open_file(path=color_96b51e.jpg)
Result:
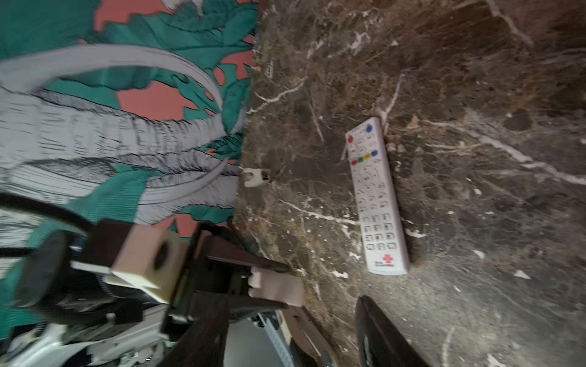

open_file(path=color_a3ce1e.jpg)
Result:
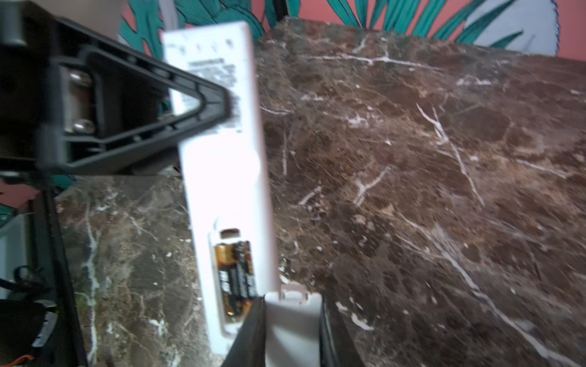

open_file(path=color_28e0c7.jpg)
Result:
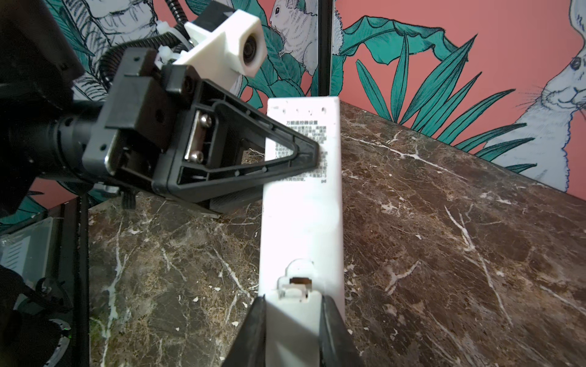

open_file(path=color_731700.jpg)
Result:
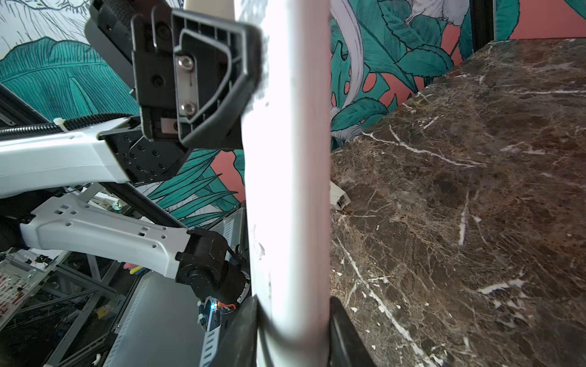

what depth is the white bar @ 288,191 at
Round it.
about 6cm
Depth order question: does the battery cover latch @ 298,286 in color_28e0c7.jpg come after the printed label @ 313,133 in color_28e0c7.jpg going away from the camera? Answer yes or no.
no
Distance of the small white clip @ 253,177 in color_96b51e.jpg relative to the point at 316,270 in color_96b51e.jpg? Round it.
about 27cm
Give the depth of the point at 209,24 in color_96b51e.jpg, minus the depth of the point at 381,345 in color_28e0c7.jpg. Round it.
33cm
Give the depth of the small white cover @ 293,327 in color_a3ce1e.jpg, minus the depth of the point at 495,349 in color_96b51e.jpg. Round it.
-10cm
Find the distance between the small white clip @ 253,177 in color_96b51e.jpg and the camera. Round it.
about 53cm
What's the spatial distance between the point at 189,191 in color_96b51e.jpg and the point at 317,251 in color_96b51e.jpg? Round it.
about 49cm
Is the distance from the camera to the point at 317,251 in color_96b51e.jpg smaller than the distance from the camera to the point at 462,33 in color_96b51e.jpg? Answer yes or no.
no
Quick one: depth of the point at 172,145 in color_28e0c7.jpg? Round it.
about 11cm
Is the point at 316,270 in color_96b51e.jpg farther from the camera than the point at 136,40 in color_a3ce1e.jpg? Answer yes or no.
no
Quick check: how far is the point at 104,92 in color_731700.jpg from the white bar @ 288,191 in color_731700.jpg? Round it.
about 64cm
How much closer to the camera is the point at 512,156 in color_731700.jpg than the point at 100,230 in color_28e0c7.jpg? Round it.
10cm
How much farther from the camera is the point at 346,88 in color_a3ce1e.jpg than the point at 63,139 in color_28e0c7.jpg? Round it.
25cm
